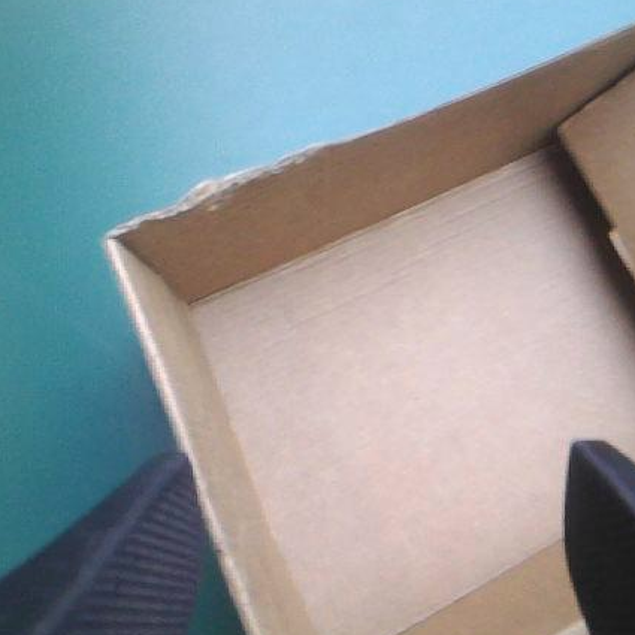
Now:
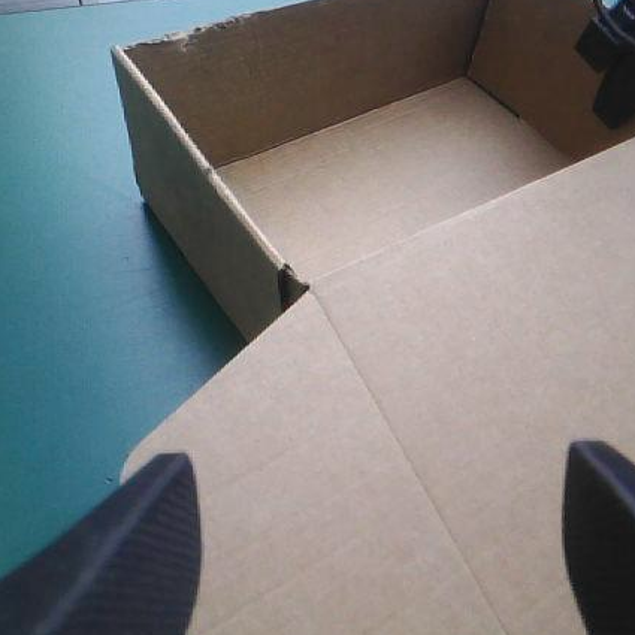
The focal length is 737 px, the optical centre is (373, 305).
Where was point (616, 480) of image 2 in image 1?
on the gripper
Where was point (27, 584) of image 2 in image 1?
on the gripper
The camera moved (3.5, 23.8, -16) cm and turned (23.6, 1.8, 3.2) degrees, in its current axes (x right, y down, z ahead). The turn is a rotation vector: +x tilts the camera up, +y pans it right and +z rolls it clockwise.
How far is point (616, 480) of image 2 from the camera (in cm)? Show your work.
Same point in image 1: it moves with the camera, so can't triangulate
Estimated depth ~ 10.1 cm
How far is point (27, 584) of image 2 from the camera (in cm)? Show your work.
Same point in image 1: it moves with the camera, so can't triangulate
Estimated depth ~ 8.0 cm
